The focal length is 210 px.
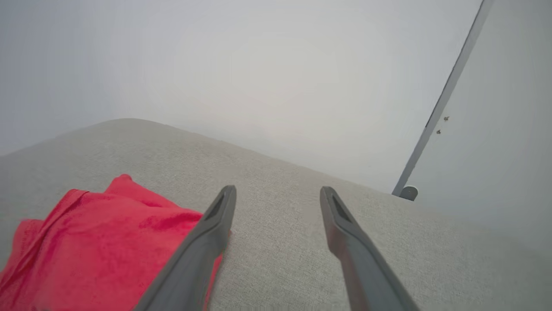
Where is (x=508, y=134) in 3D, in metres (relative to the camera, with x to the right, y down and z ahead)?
(0.583, -0.092, 0.513)

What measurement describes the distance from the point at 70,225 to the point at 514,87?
866mm

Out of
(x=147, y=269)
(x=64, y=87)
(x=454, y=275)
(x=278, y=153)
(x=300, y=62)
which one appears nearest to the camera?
(x=147, y=269)

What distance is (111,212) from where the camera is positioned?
0.816ft

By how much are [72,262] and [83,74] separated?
1132mm

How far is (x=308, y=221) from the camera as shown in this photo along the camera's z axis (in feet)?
1.067

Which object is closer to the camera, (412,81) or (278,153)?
(412,81)

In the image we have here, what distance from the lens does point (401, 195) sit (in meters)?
0.687

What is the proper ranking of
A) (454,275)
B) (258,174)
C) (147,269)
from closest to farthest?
(147,269)
(454,275)
(258,174)

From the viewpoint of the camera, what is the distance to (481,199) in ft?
1.974

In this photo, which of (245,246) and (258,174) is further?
(258,174)

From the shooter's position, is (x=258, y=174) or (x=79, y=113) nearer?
(x=258, y=174)

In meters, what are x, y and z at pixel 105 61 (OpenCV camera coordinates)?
(-0.705, -0.452, 0.850)

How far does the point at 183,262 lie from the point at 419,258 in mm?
332

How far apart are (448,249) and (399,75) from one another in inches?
15.29

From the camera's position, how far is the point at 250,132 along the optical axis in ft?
2.412

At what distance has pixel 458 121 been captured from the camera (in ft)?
1.777

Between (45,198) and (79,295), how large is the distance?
0.824 ft

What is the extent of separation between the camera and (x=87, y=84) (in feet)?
3.153

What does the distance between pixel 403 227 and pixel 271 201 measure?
8.57 inches

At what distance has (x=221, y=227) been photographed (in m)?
0.084

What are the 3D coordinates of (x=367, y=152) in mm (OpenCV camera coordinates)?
(259, -54, 610)

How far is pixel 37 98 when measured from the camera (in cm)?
85.1
